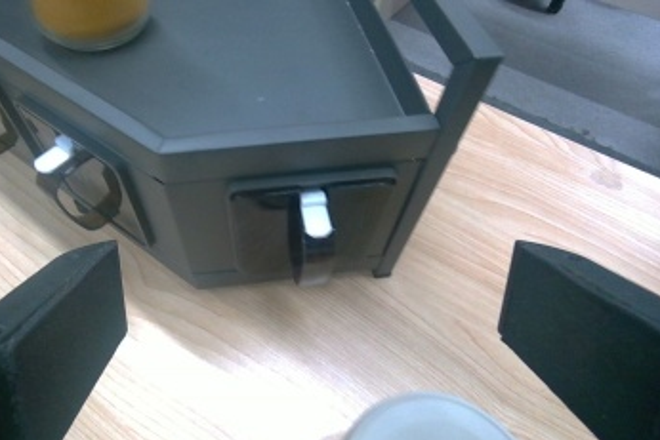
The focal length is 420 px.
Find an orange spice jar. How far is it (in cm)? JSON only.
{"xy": [86, 23], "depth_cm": 20.7}
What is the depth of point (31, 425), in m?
0.061
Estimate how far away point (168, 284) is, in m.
0.270
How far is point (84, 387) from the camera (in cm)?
7.7
